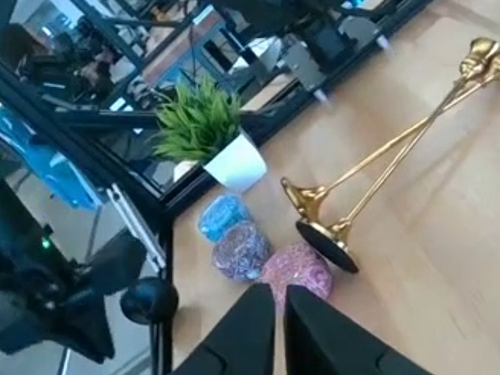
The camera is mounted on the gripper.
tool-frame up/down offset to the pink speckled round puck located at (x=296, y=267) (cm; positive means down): 13.1
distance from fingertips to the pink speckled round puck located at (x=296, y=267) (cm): 31.9
